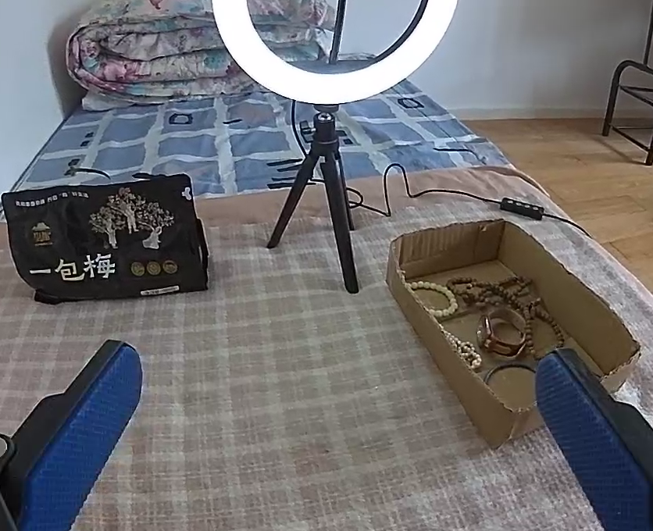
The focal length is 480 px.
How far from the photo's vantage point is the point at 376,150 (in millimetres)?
930

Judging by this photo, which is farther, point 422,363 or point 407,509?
point 422,363

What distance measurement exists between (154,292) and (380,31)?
152.5 cm

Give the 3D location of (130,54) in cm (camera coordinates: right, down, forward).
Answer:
(-51.5, -53.5, 108.9)

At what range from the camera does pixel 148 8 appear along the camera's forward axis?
1027mm

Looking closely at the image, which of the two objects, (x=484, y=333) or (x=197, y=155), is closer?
(x=484, y=333)

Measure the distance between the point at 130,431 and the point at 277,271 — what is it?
273 millimetres

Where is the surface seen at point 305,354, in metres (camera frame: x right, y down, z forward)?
(-0.021, 0.090, 0.485)

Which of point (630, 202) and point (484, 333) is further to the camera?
point (630, 202)

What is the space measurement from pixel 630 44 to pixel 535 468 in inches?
93.75

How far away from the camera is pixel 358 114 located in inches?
43.79

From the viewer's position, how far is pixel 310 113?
1107 millimetres

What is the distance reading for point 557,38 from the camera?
181.6cm

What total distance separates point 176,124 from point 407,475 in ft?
3.086

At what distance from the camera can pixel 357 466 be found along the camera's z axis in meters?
0.380

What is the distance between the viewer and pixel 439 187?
77.0 cm

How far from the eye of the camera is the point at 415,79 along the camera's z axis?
1.833 metres

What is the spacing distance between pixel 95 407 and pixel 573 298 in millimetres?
499

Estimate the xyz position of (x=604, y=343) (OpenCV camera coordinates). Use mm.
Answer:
(284, 88, 433)

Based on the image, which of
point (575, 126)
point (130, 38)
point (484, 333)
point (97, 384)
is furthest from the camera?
point (575, 126)

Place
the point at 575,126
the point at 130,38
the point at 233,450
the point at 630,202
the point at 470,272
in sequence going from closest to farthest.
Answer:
the point at 233,450
the point at 470,272
the point at 130,38
the point at 630,202
the point at 575,126

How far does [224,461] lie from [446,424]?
0.196 metres

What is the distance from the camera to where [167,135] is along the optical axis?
0.997m
